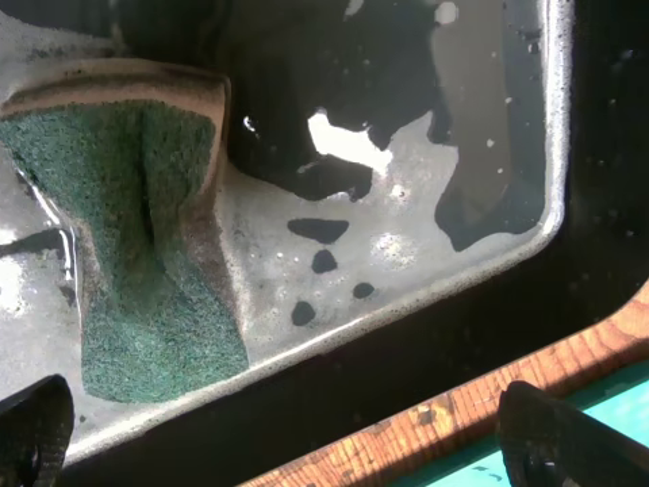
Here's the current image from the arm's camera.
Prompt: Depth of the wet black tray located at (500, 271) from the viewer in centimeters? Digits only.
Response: 18.7

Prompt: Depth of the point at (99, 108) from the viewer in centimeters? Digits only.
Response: 8.7

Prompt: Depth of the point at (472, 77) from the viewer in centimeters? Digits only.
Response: 14.0

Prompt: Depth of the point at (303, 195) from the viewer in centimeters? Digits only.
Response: 14.3

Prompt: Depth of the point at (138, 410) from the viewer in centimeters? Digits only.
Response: 16.9

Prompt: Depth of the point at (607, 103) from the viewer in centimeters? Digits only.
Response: 14.4

